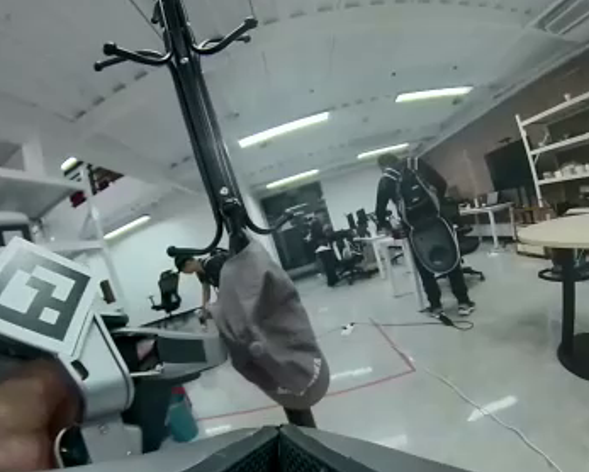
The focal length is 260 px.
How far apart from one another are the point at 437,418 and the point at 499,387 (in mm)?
396

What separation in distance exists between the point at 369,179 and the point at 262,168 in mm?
2062

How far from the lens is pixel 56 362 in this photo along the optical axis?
0.293ft

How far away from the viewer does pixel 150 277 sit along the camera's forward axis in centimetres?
447.9

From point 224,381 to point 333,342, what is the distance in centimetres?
107.8

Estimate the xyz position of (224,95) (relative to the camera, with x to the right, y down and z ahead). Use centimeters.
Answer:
(-75.3, -161.5, 280.8)

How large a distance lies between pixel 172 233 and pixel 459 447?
4.946m

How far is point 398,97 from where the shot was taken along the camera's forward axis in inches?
126.20

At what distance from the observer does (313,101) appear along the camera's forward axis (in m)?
3.529

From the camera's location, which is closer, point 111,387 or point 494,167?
point 111,387

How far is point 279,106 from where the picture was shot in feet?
11.185

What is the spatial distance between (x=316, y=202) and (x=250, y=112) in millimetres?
2199

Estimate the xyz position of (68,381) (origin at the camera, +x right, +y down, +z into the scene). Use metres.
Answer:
(-0.119, 0.068, 0.089)

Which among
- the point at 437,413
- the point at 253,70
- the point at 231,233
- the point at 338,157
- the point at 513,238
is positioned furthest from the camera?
the point at 338,157

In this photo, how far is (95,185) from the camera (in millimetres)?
3944

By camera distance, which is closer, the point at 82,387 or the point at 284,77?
the point at 82,387

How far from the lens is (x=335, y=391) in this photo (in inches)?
56.38

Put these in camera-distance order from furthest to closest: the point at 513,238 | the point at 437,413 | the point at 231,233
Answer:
the point at 513,238
the point at 437,413
the point at 231,233

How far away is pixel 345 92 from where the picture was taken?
3.495 meters

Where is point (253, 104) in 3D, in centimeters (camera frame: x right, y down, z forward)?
(-48.7, -167.5, 318.5)

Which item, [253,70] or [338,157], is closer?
[253,70]

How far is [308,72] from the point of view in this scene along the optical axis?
284.2cm

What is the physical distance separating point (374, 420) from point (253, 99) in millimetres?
3427
